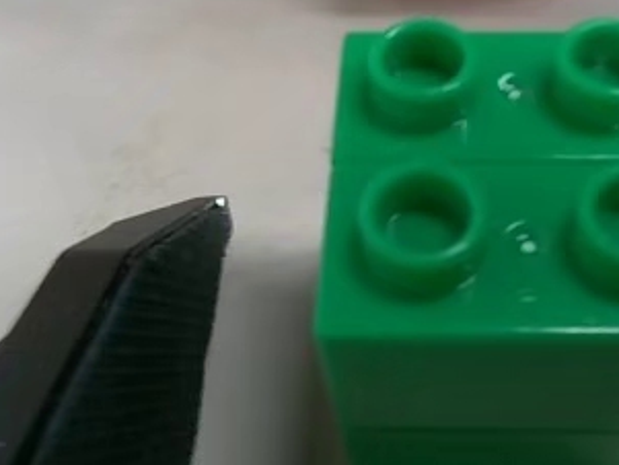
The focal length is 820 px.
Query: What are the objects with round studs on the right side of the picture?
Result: Toy building bricks
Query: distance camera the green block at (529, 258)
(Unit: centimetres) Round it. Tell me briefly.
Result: It's about 7 centimetres away.
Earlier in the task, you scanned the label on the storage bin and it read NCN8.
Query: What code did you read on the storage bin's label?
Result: The storage bin's label read NCN8.
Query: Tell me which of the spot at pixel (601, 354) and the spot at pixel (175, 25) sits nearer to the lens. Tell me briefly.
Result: The spot at pixel (601, 354).
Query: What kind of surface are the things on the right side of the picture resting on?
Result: A pale, flat surface
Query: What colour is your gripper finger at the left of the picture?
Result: Your gripper finger is black.
